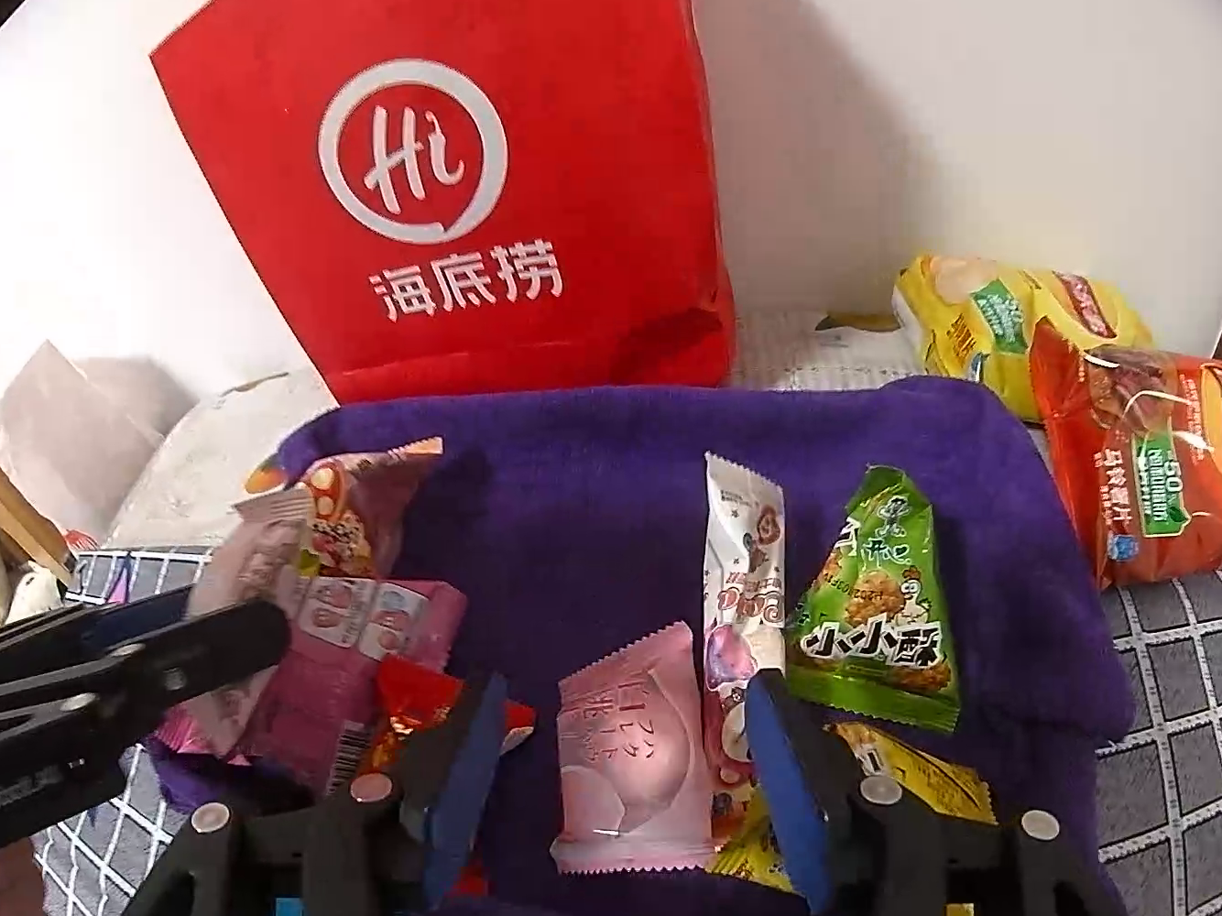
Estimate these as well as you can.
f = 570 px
Under the convention that brightness falls off with distance from the lens in a depth image, which object shows up more dimly, the pink peach packet seen at column 632, row 763 or the yellow packet seen at column 968, row 312?
the yellow packet
To put the yellow packet seen at column 968, row 312 on the opposite side of the pink peach packet seen at column 632, row 763 in the camera's view, should it be moved right or left?
left
Turned a quarter turn counterclockwise, would the pink peach packet seen at column 632, row 763 sit above the yellow packet seen at column 968, row 312 in the picture?
no
If the screen darkens row by row starting at the top, which of the yellow packet seen at column 968, row 312 or the pink peach packet seen at column 632, row 763 goes dark first?
the yellow packet
